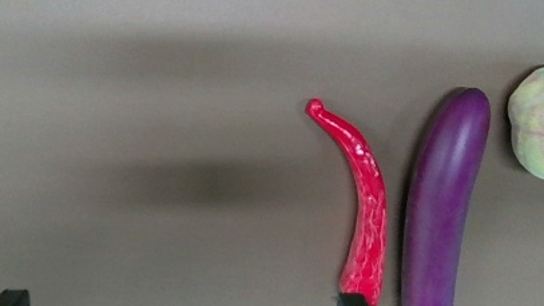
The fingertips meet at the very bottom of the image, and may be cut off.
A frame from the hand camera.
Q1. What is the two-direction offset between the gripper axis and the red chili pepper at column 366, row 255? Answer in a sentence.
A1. Shift 114 millimetres right and 59 millimetres down.

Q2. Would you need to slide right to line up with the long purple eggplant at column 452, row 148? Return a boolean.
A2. True

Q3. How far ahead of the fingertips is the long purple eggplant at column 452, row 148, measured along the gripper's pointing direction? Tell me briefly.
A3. About 172 millimetres, forward only.

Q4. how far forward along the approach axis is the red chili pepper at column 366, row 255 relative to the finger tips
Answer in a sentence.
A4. I'd say 193 millimetres.

